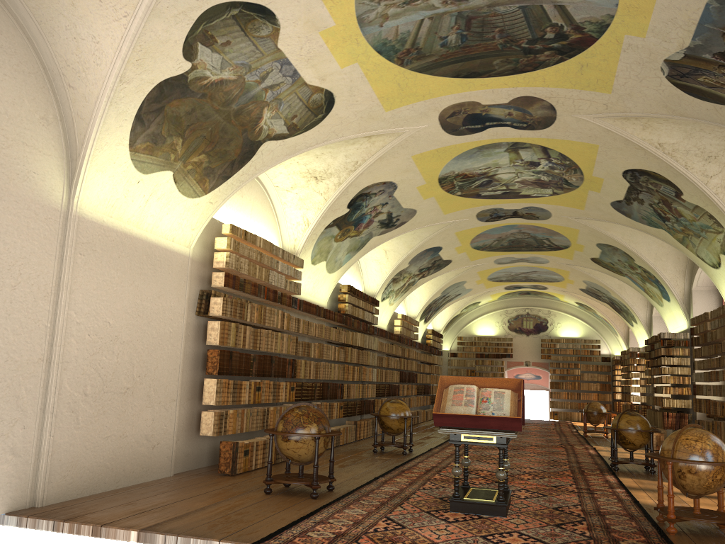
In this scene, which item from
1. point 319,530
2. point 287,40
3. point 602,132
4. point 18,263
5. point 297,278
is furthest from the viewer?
point 297,278

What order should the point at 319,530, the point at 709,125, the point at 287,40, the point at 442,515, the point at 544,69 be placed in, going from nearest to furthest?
the point at 319,530
the point at 442,515
the point at 287,40
the point at 544,69
the point at 709,125

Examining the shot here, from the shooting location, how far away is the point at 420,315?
31808 mm

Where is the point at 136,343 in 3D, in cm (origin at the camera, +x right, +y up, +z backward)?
(-372, -96, -1033)

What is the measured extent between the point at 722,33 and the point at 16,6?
934 centimetres

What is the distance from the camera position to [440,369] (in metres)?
37.2

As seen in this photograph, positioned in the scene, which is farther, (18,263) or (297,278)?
(297,278)

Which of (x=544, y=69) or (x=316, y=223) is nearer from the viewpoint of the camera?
(x=544, y=69)

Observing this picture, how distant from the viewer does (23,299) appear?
8.20m

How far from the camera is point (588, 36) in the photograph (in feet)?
32.3

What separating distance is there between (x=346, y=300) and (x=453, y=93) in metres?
8.89

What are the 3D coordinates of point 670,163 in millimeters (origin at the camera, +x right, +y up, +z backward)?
(6454, 2529, -13170)

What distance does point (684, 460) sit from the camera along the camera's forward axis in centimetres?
828

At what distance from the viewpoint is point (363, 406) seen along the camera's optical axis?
2131cm

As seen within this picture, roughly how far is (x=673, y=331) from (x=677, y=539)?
55.1 ft

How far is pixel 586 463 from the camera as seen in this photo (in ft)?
51.7

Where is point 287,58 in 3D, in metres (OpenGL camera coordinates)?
(-1.20, 3.60, -9.99)

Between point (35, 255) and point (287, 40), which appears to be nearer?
point (35, 255)

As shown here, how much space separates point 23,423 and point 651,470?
1298 centimetres

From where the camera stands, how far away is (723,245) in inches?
577

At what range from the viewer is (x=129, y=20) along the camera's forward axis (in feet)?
26.2

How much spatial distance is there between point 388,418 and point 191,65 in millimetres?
10293

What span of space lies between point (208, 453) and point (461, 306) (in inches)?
1045
